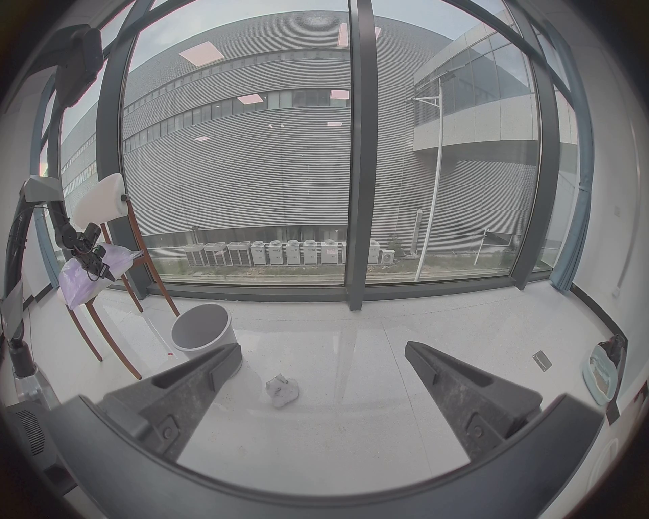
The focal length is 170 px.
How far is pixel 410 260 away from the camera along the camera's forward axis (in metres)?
0.949

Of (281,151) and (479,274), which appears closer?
(281,151)

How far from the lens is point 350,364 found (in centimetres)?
61.6

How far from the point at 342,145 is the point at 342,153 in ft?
0.121

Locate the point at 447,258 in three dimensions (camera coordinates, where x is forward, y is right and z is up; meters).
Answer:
(0.955, 0.773, 0.007)

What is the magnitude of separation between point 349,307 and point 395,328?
25.5 centimetres

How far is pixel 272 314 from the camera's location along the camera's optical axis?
2.861 ft

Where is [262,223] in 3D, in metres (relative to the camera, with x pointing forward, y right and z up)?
(0.840, -0.303, 0.182)

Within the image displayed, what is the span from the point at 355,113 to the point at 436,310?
1.052m

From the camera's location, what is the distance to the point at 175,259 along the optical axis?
0.906m

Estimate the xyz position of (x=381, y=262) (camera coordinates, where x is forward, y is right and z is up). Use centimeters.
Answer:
(94.7, 32.2, -1.2)

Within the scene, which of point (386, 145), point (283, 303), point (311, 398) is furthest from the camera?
point (283, 303)

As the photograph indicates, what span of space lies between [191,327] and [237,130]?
853 mm

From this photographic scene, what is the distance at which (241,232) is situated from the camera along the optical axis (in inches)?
33.58

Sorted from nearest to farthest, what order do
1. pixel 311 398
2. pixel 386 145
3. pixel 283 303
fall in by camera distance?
pixel 311 398
pixel 386 145
pixel 283 303

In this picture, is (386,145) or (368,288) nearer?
(386,145)

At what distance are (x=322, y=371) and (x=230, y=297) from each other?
2.218ft

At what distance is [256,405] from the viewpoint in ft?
1.507

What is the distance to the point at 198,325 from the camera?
22.27 inches

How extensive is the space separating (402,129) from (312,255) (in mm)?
767

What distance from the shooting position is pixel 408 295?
0.965m

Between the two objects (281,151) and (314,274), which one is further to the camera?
(314,274)

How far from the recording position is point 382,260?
3.089ft
